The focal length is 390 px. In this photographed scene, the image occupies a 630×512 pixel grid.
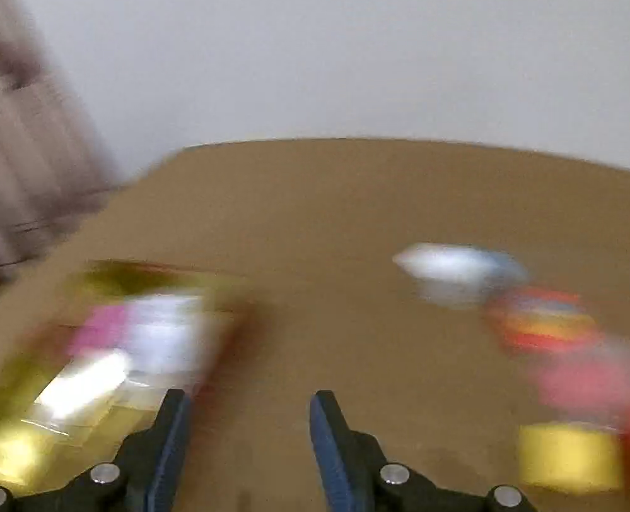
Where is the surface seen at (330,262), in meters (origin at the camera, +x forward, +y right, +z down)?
(0.314, 0.013, 0.005)

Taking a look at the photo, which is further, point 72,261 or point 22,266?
point 22,266

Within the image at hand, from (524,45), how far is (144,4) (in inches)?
20.57

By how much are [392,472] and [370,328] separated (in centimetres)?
17.4

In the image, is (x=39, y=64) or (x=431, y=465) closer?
(x=431, y=465)

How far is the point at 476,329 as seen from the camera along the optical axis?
8.76 inches

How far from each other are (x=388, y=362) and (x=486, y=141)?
319 mm

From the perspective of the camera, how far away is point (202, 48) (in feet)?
1.621

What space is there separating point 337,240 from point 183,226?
20.2cm

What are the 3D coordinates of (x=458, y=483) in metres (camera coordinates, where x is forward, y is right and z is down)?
(0.156, 0.074, 0.107)

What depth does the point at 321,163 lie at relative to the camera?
459mm

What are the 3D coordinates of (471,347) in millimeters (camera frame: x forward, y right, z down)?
(215, 95, 52)

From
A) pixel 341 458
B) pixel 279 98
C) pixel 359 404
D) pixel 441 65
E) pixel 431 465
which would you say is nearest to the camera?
pixel 341 458

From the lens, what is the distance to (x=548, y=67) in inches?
12.59

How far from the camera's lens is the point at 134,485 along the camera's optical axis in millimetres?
65

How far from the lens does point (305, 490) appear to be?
17.6 centimetres

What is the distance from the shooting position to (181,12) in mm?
458

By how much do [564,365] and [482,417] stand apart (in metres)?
0.060

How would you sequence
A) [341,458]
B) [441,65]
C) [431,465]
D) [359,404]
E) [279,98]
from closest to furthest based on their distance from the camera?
[341,458], [431,465], [359,404], [441,65], [279,98]

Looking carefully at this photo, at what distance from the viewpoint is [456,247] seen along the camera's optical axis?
0.925 ft

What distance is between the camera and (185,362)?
22.8cm

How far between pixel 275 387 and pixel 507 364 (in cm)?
14.4

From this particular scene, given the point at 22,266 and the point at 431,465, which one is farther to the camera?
the point at 22,266
